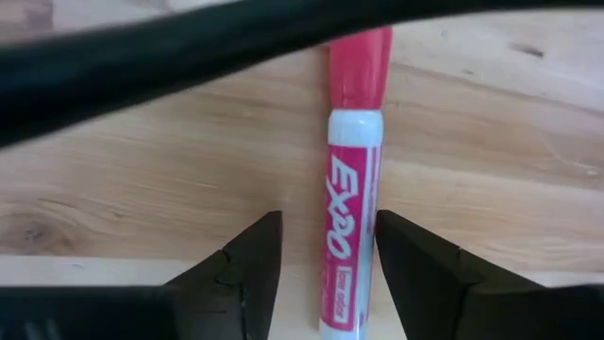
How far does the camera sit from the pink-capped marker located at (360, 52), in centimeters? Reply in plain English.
The photo places the pink-capped marker at a depth of 9.3cm.

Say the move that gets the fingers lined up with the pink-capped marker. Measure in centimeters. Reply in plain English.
To line the gripper up with the pink-capped marker, it should move 0.7cm to the right and 5.8cm up.

